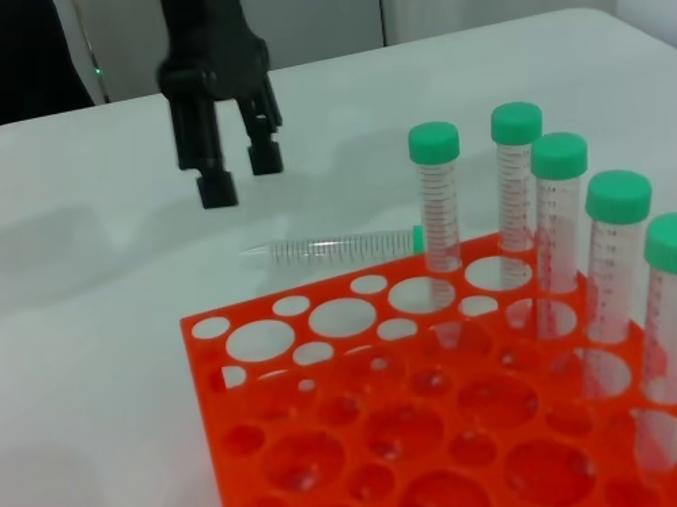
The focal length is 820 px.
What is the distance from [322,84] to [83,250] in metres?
0.293

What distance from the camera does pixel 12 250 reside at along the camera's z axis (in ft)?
1.811

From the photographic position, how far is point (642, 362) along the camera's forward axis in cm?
29.4

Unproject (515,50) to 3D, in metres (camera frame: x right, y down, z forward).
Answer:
(0.163, -0.186, 0.760)

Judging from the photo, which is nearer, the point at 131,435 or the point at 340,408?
the point at 340,408

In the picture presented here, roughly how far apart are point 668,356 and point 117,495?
0.236 meters

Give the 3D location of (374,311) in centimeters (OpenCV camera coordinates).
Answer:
(1.6, 2.5, 35.4)

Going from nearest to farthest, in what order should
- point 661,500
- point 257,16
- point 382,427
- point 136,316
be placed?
point 661,500 < point 382,427 < point 136,316 < point 257,16

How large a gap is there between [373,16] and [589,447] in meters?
1.723

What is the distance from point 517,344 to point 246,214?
0.274 metres

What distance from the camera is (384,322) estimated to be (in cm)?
35.3

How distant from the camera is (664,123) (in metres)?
0.607

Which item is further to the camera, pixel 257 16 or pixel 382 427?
pixel 257 16

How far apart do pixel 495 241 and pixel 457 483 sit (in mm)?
138

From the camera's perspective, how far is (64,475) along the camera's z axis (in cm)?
37.9

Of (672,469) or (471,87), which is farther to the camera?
(471,87)

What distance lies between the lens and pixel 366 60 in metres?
0.784

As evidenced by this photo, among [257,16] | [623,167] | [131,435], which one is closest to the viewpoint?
[131,435]

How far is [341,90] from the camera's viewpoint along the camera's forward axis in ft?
2.391

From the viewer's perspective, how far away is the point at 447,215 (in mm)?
358

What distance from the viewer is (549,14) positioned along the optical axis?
2.729 feet

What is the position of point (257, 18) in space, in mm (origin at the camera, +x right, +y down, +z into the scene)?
(-189, -551, 1927)

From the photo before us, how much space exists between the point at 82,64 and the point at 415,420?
1.898m
